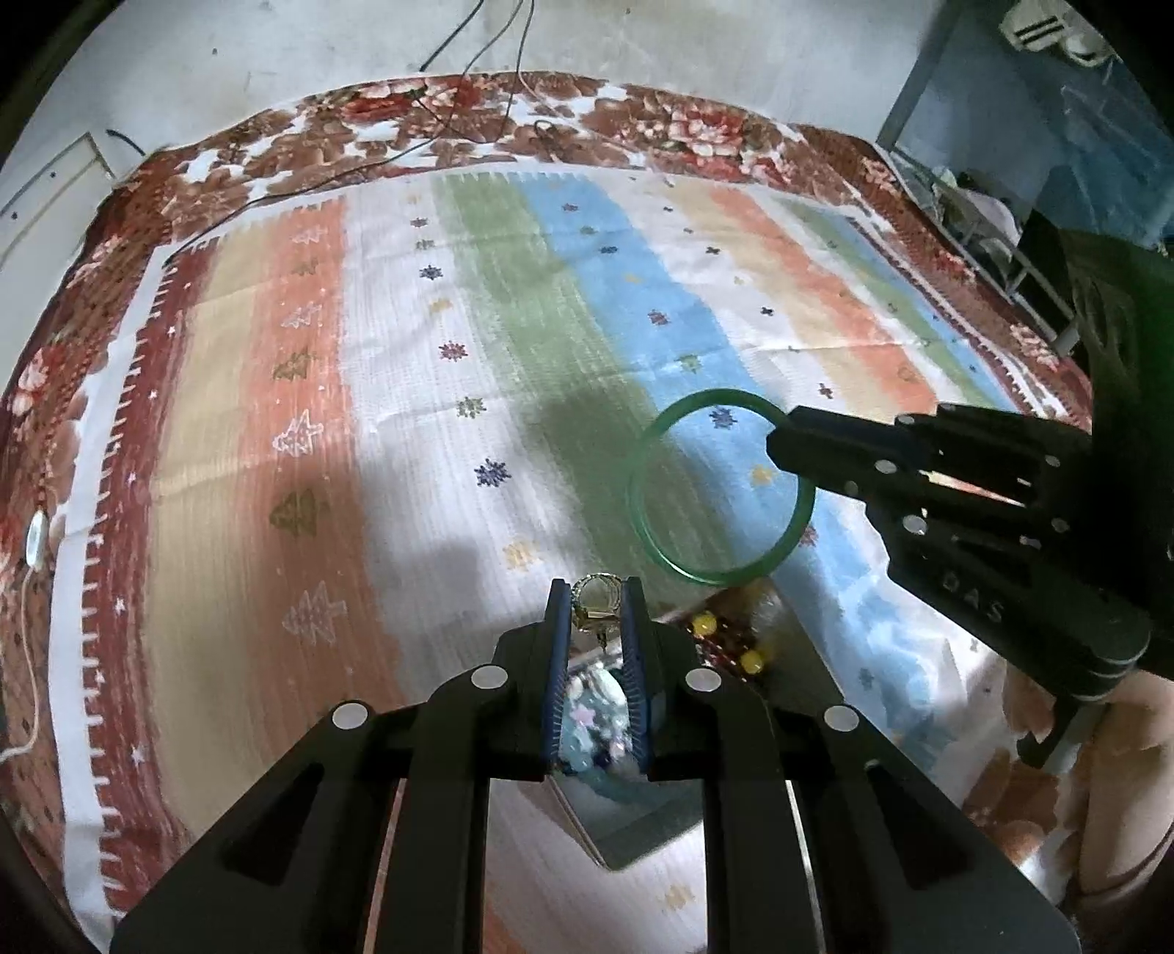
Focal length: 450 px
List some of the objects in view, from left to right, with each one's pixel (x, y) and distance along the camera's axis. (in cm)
yellow bead: [704, 624], 25.3 cm
yellow bead: [752, 663], 23.9 cm

